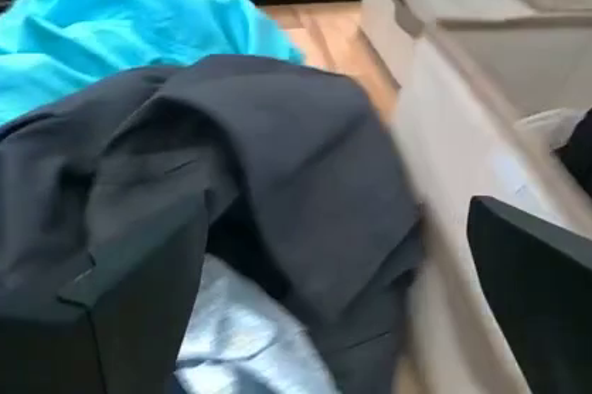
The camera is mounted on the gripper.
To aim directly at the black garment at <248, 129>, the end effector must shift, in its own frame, down.
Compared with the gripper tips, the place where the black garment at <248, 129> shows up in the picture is higher.
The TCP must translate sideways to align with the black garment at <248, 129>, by 41 millimeters left.
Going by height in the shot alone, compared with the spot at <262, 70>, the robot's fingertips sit lower.
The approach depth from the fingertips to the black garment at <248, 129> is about 152 millimeters.
